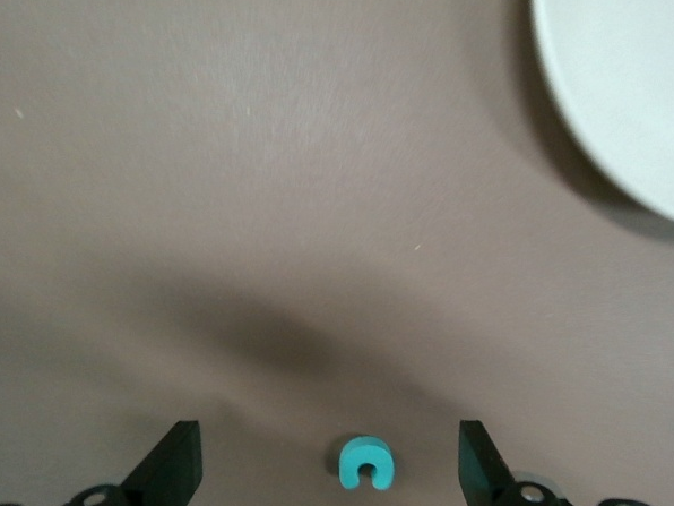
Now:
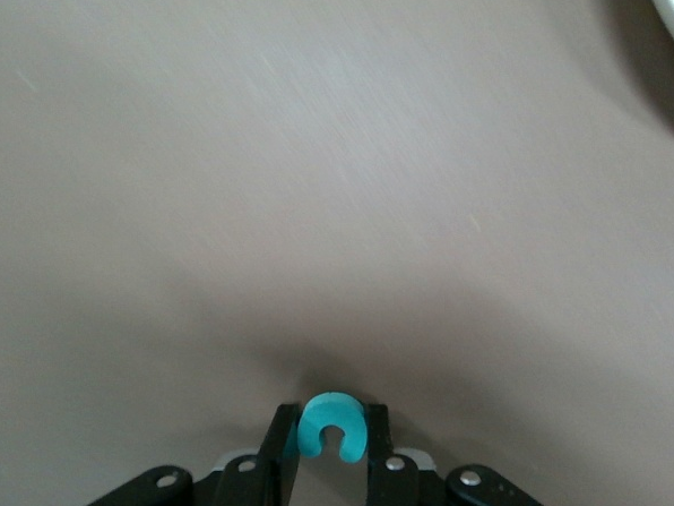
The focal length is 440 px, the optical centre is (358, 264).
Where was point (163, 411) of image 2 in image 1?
[154, 408]
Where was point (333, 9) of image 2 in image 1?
[307, 69]
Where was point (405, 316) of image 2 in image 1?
[363, 324]
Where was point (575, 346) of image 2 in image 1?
[493, 345]
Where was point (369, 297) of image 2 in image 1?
[334, 308]
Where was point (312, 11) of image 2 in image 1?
[290, 70]
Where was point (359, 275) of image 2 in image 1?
[326, 291]
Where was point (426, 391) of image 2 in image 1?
[379, 383]
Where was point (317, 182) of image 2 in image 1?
[292, 214]
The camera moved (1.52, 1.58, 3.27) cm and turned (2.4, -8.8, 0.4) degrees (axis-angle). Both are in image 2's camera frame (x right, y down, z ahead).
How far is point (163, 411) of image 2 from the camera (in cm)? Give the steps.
Match in image 1: (154, 408)
Lens distortion: small
Corrected for the turn = (154, 408) rotated by (-2.4, 8.8, -0.4) degrees = (230, 421)
Parallax in x = 230 − 163 = 67 px
Pixels from centre = 230 − 358 = -128 px
Depth = (focal length × move right − pixels from centre × move ahead) / parallax = (440 × 1.52 − (-128) × 3.27) / 67 = (668.8 − (-418.56)) / 67 = 1087.36 / 67 = 16.2 cm
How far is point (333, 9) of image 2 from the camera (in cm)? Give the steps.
Match in image 1: (307, 69)
Lens distortion: small
Corrected for the turn = (307, 69) rotated by (-2.4, 8.8, -0.4) degrees = (374, 92)
Parallax in y = 92 − 9 = 83 px
Pixels from centre = 92 − 264 = -172 px
Depth = (focal length × move down − pixels from centre × move ahead) / parallax = (440 × 1.58 − (-172) × 3.27) / 83 = (695.2 − (-562.44)) / 83 = 1257.64 / 83 = 15.2 cm
